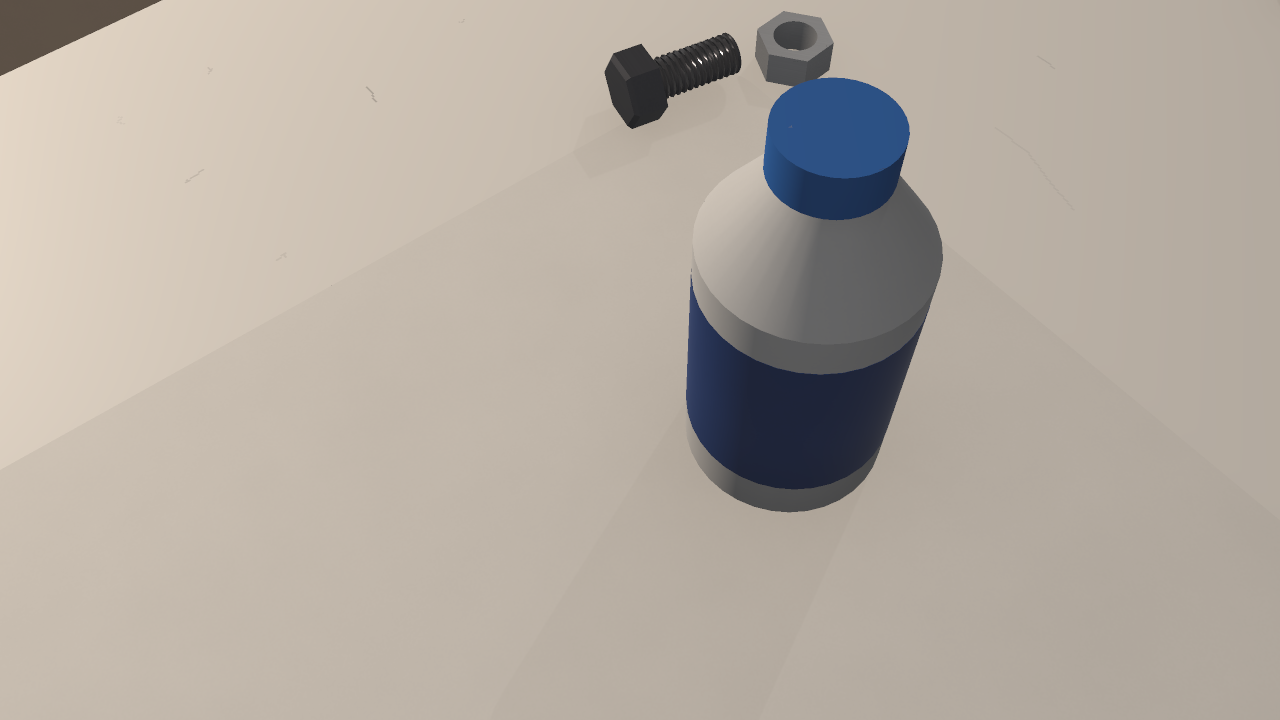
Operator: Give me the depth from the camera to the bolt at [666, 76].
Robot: about 40.0 cm
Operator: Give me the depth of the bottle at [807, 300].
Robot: about 24.4 cm
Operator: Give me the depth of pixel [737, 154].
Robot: about 40.0 cm
